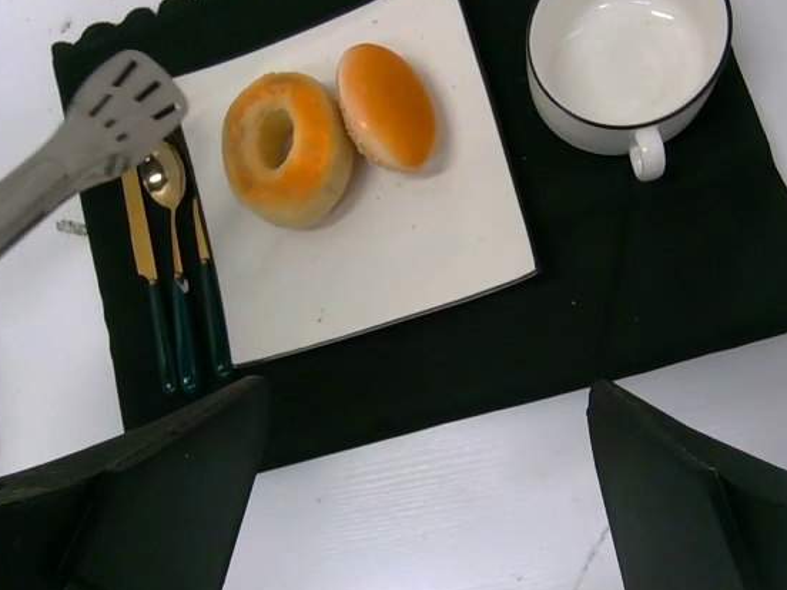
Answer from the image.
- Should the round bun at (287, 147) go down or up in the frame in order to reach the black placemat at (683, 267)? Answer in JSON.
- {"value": "down"}
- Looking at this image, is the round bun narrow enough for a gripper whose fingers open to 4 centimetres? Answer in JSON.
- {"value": false}
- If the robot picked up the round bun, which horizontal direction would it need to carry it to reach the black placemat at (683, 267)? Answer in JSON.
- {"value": "right"}
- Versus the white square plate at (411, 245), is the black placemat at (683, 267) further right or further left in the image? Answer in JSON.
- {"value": "right"}
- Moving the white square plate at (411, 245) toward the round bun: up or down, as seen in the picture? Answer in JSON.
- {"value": "up"}
